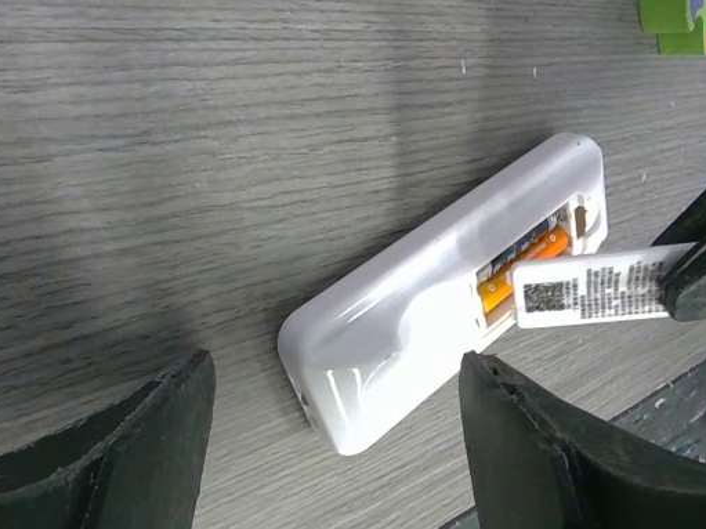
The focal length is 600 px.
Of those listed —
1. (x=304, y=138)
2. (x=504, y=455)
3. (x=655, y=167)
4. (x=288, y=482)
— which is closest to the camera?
(x=504, y=455)

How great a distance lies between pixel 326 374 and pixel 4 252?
0.258ft

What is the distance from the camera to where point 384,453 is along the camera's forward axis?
204 millimetres

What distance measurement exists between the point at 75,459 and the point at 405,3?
5.38 inches

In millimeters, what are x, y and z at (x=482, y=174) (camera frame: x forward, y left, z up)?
(197, -43, 29)

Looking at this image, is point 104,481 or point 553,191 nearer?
point 104,481

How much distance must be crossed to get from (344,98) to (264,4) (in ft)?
0.102

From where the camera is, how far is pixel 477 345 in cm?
18.6

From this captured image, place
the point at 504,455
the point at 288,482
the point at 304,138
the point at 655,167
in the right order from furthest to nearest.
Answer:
the point at 655,167 → the point at 288,482 → the point at 304,138 → the point at 504,455

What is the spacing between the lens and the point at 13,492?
0.204 ft

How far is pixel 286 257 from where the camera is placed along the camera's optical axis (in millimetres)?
159

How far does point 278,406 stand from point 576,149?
0.415ft

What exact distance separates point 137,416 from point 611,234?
222 millimetres

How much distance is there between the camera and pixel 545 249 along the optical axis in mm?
195

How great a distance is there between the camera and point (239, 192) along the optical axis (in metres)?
0.146

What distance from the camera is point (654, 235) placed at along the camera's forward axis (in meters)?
0.282

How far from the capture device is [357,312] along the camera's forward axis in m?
0.158

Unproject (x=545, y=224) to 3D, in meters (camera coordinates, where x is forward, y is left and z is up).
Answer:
(0.193, -0.062, 0.013)

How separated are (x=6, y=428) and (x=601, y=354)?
249 mm

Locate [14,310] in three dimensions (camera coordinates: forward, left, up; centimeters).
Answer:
(12.2, 6.9, -0.9)

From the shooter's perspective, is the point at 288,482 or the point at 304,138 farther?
the point at 288,482

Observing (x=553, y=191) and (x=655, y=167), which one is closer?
(x=553, y=191)

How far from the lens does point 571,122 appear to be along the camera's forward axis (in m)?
0.220
